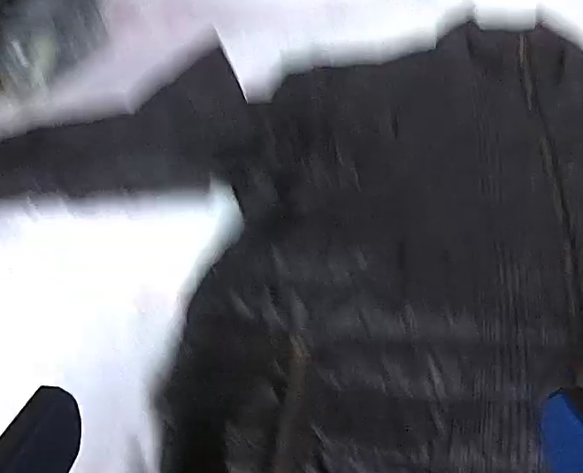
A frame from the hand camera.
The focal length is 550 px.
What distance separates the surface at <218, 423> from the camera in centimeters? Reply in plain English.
Looks like 28.9 centimetres.
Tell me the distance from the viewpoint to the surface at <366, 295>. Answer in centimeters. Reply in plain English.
Approximately 33.4 centimetres.
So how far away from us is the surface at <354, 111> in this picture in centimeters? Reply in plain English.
Looks like 46.2 centimetres.
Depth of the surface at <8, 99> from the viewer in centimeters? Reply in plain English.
It's roughly 66.2 centimetres from the lens.
